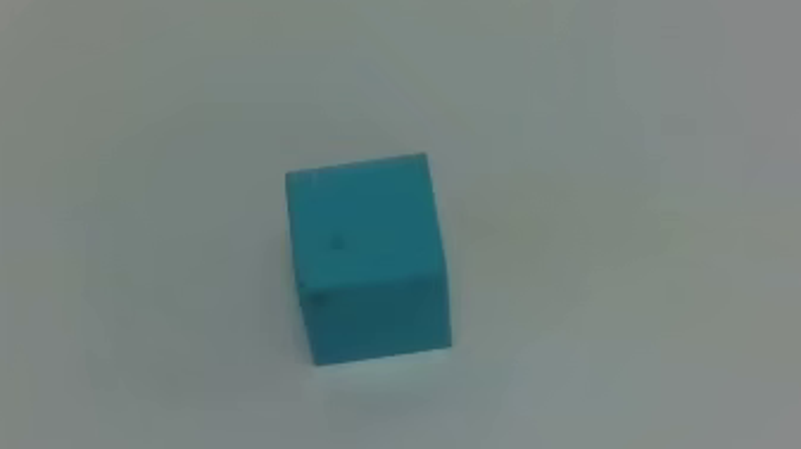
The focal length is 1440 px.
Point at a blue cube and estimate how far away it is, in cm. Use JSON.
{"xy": [369, 257], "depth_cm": 36.9}
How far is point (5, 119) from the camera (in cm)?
45.1
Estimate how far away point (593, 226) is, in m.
0.410
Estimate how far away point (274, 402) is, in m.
0.386
